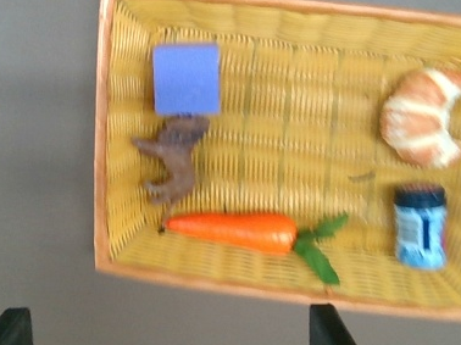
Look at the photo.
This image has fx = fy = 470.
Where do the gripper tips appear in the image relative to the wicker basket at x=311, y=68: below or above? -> Below
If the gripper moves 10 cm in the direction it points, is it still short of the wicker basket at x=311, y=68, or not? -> Yes
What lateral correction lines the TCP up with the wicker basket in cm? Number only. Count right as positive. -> +12.3
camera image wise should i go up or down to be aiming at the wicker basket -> up
